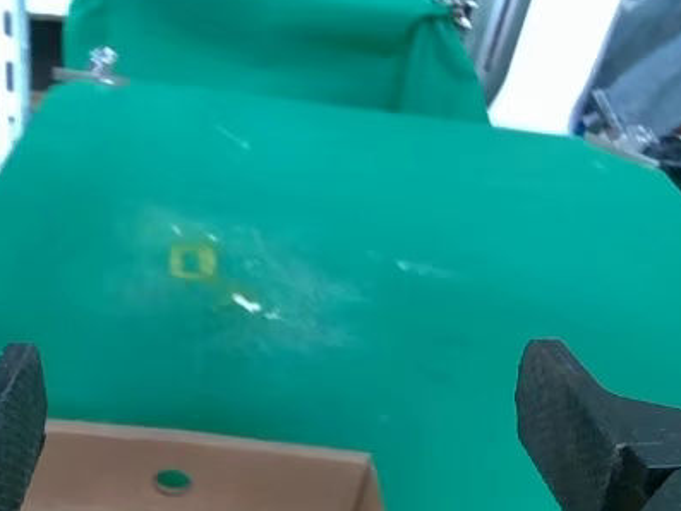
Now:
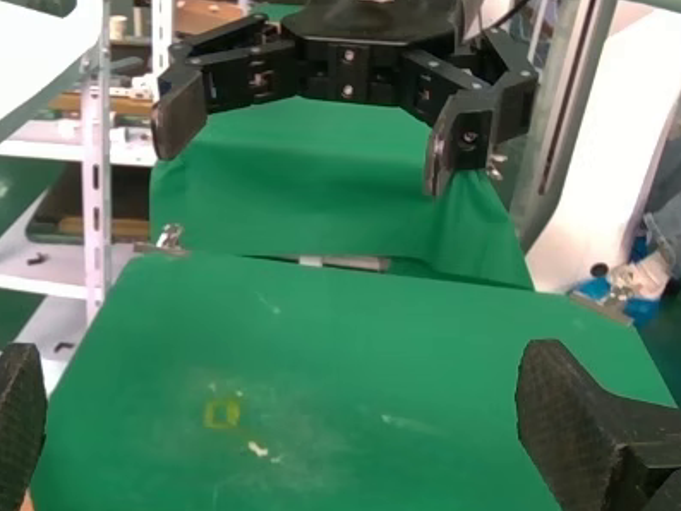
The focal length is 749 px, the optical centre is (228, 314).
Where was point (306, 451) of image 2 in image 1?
[310, 305]
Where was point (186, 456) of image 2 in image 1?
[151, 313]
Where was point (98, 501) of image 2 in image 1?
hidden
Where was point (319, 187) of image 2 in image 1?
[266, 35]
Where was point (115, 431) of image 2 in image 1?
[50, 282]
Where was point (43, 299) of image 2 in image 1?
out of view
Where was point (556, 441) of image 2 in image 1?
on the gripper
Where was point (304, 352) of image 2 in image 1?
[288, 190]
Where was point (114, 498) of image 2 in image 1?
[56, 367]
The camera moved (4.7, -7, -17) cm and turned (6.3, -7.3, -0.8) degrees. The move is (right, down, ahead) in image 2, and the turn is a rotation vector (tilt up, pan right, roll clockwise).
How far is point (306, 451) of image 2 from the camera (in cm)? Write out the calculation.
Match in image 1: (310, 305)
Lens distortion: small
With the camera's turn undone = (310, 305) rotated by (-6.3, 7.3, 0.8) degrees = (409, 390)
Shift in x = 409 - 306 = 103 px
Pixels from centre = 409 - 228 = 181 px
Depth = (focal length × move right - pixels from centre × move ahead) / shift = (749 × 4.7 - 181 × (-17)) / 103 = (3520.3 - (-3077)) / 103 = 6597.3 / 103 = 64.1 cm
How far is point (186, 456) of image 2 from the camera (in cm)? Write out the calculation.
Match in image 1: (151, 313)
Lens distortion: small
With the camera's turn undone = (151, 313) rotated by (-6.3, 7.3, 0.8) degrees = (246, 395)
Shift in y = 395 - 456 = -61 px
Pixels from centre = 395 - 314 = 81 px
Depth = (focal length × move down - pixels from centre × move ahead) / shift = (749 × (-7) - 81 × (-17)) / (-61) = (-5243 - (-1377)) / (-61) = -3866 / (-61) = 63.4 cm
